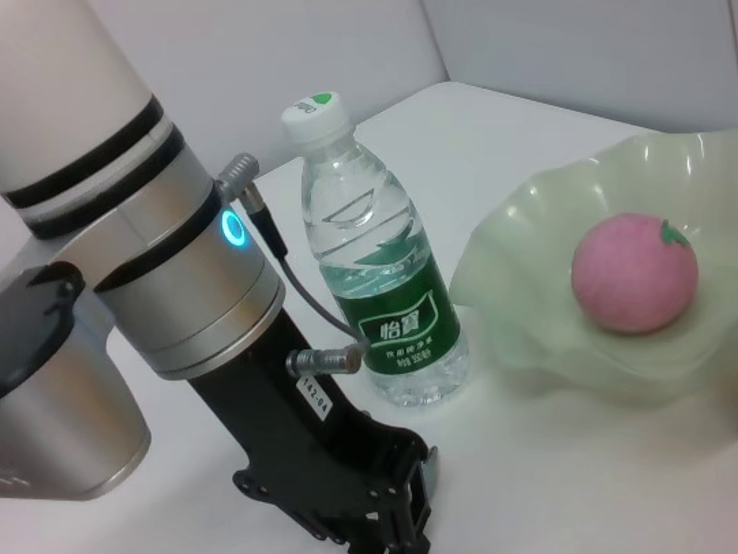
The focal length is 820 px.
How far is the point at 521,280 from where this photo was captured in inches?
18.83

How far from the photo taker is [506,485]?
389 mm

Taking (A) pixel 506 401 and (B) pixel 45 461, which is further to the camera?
(A) pixel 506 401

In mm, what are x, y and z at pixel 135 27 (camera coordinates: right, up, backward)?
(-215, 230, -777)

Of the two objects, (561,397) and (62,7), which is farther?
(561,397)

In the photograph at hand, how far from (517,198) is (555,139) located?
0.20m

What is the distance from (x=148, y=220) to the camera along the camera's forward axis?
0.25 m

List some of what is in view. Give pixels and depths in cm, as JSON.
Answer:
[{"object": "peach", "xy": [635, 276], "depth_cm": 41.5}, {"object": "pale green fruit plate", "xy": [523, 304], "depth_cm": 46.7}]

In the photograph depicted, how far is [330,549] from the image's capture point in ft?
1.30

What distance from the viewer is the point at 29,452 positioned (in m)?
0.22

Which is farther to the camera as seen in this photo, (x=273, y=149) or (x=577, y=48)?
(x=273, y=149)

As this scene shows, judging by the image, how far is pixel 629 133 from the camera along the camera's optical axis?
25.44 inches

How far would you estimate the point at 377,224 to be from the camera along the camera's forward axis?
0.41m

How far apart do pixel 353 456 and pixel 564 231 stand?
247mm

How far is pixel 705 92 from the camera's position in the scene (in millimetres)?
575

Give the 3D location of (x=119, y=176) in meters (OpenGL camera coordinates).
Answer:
(-0.073, 0.029, -0.246)

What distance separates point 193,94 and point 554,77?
348 mm

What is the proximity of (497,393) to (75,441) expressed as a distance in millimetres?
269
